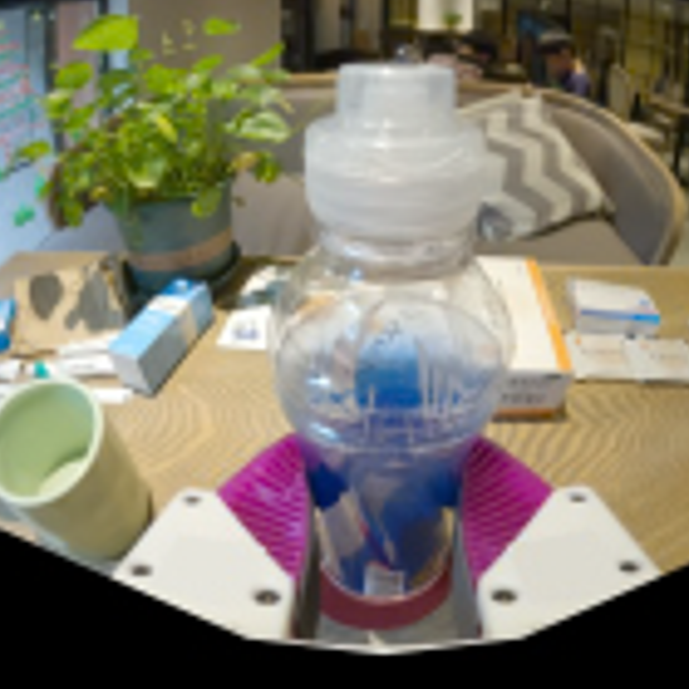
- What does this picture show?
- A gripper with purple fingers holds a clear plastic bottle above or at a wooden table with a cup, a potted plant and several boxes, with a cushioned seat behind.
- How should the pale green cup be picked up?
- Grip it gently around its sides and keep it upright in case there is something inside.
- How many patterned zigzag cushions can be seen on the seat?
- One cushion
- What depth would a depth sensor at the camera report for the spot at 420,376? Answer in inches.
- 3.4 in.
